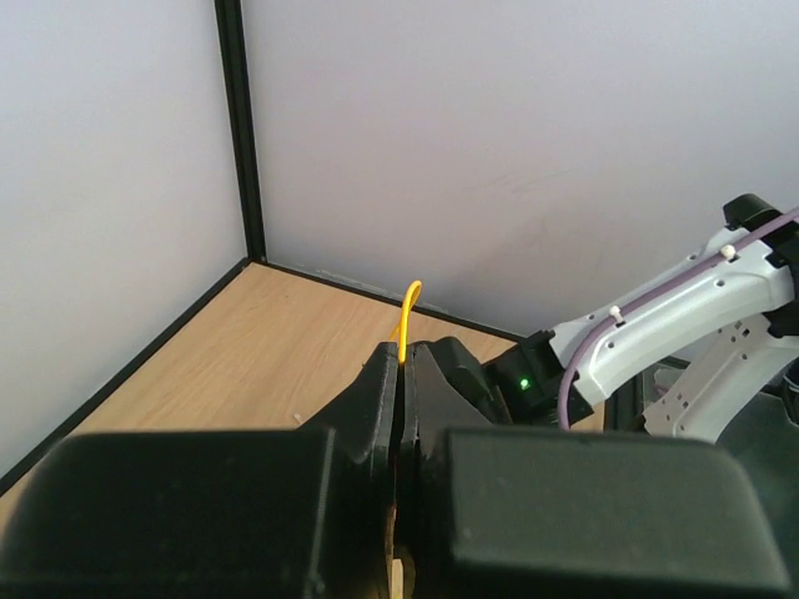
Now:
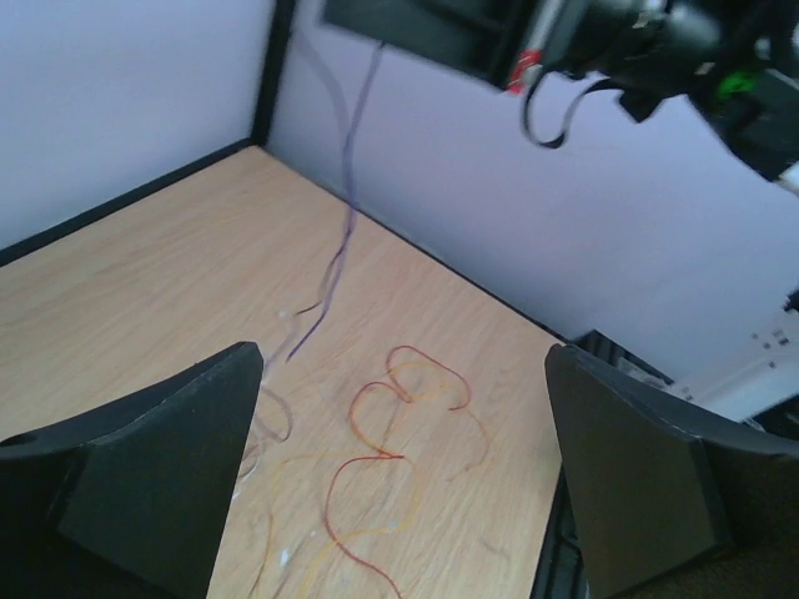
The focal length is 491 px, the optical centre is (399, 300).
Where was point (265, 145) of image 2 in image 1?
[264, 257]
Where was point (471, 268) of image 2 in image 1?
[477, 313]
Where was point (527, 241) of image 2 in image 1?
[517, 275]
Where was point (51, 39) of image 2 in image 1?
[60, 249]
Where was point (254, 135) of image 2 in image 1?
[250, 253]
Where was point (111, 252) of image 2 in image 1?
[149, 399]
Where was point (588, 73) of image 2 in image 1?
moved
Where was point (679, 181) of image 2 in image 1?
[633, 184]
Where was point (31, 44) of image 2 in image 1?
[46, 259]
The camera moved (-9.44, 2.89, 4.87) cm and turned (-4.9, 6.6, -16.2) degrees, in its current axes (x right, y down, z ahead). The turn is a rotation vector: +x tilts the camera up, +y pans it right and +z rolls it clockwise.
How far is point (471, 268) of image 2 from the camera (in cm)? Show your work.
Same point in image 1: (477, 313)
Lens distortion: small
Without the rotation = (477, 313) rotated by (4.9, -6.6, 16.2) degrees = (420, 285)
Shift in x = 420 − 471 = -51 px
Pixels from centre = 420 − 399 = 21 px
Depth = (focal length × move right − pixels from centre × move ahead) ÷ shift = (491 × (-9.44) − 21 × 4.87) ÷ (-51) = (-4635.04 − 102.27) ÷ (-51) = -4737.31 ÷ (-51) = 92.9 cm
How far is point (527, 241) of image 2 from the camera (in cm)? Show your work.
Same point in image 1: (517, 275)
Lens distortion: small
Without the rotation = (517, 275) rotated by (4.9, -6.6, 16.2) degrees = (468, 260)
Shift in x = 468 − 527 = -59 px
Pixels from centre = 468 − 399 = 69 px
Depth = (focal length × move right − pixels from centre × move ahead) ÷ shift = (491 × (-9.44) − 69 × 4.87) ÷ (-59) = (-4635.04 − 336.03) ÷ (-59) = -4971.07 ÷ (-59) = 84.3 cm
